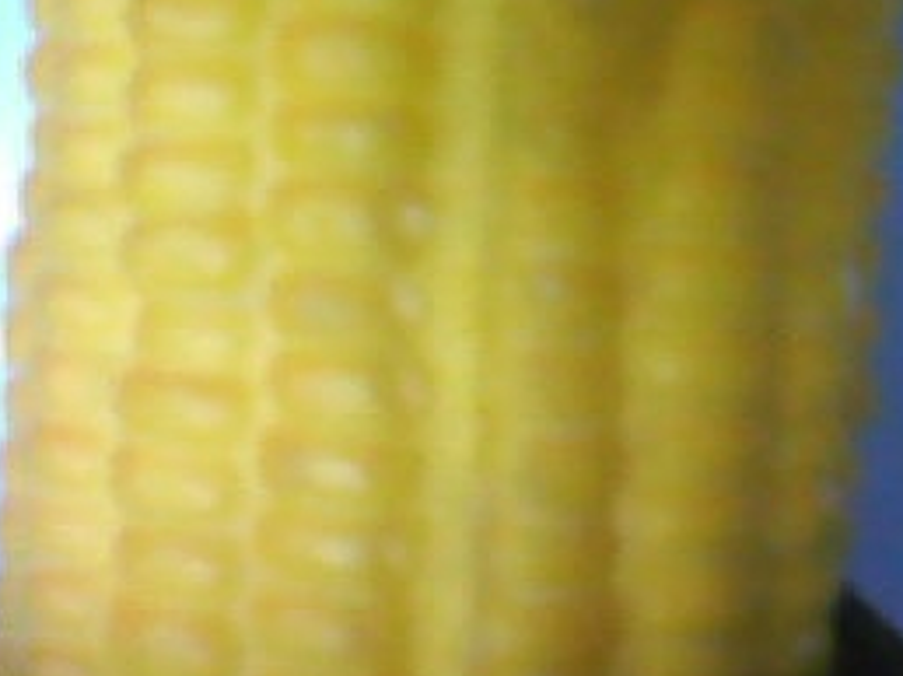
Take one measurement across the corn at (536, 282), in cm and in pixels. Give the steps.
Actual span ≈ 4.6 cm
Edges: (20, 243), (865, 308)
Apparent span = √((865 − 20)² + (308 − 243)²) = 847 px
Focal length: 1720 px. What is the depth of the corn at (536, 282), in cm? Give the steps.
Depth = focal length × actual span ÷ apparent span = 1720 × 4.6 ÷ 847 = 9.3 cm
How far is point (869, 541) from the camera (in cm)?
13.6
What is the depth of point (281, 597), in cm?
8.6
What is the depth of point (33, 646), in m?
0.092
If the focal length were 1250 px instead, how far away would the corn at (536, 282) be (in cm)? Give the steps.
Depth = focal length × actual span ÷ apparent span = 1250 × 4.6 ÷ 847 = 6.8 cm
